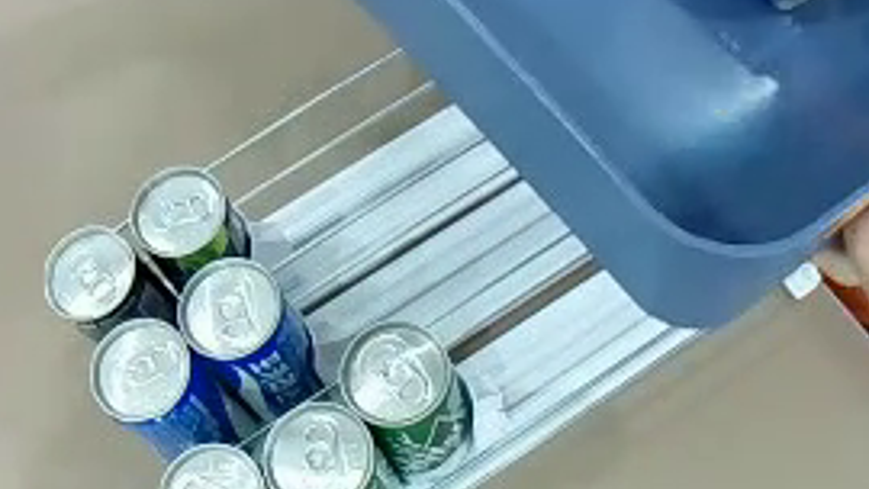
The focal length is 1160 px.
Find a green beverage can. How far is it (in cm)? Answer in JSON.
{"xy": [400, 384], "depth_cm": 53.1}
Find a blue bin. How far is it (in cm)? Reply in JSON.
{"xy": [703, 133], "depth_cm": 47.2}
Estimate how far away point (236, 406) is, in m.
0.583
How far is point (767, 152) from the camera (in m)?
0.467
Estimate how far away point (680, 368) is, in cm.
67.4
